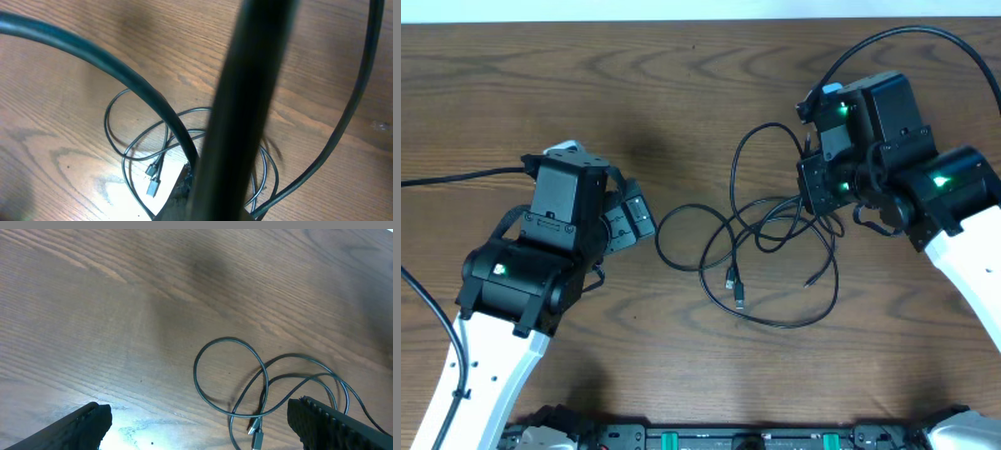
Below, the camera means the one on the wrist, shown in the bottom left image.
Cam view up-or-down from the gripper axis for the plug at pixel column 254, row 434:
Down
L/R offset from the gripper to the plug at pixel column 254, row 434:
96 millimeters to the right
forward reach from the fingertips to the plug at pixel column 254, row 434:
157 millimeters
